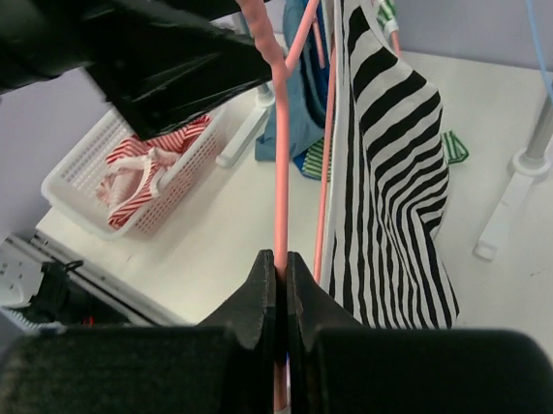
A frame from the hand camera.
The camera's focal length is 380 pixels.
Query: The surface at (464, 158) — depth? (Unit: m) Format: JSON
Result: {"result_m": 0.636}
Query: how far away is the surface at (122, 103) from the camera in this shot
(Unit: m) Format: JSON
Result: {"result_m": 0.177}
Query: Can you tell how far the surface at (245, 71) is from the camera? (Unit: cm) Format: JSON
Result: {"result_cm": 18.8}
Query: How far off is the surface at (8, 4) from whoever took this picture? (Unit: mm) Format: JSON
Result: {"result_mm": 177}
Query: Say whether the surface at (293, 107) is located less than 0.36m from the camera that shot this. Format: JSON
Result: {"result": false}
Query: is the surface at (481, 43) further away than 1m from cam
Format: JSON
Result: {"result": false}
